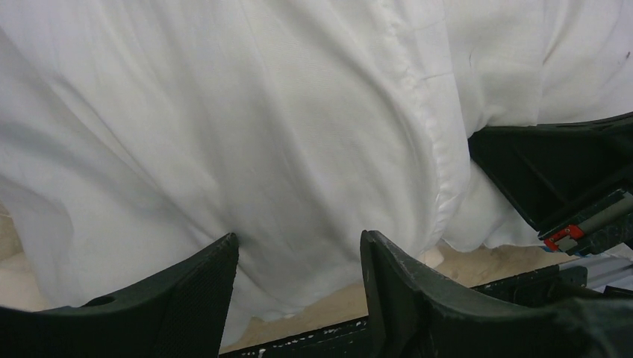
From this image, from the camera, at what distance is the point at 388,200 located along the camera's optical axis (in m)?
0.169

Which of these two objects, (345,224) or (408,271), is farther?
(345,224)

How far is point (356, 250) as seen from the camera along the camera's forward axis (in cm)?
17.2

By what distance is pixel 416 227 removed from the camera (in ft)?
0.595

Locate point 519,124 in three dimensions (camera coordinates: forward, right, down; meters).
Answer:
(0.209, 0.130, -0.038)

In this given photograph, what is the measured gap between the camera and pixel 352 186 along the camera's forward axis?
6.27 inches

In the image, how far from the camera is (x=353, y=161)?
0.155 meters

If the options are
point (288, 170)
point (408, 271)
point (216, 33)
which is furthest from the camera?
point (288, 170)

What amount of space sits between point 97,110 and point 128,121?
1.1cm

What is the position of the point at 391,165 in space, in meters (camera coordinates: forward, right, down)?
(0.162, 0.035, -0.008)

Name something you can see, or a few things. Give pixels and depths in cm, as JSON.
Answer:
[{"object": "pillowcase", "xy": [247, 127], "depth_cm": 13.7}]

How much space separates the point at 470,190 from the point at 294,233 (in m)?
0.140

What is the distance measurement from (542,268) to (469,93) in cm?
45.6

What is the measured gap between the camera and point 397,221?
0.573ft

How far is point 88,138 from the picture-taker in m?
0.136

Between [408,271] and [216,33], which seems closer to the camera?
[408,271]

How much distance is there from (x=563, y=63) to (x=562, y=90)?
0.020m

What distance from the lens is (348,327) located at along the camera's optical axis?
0.348m
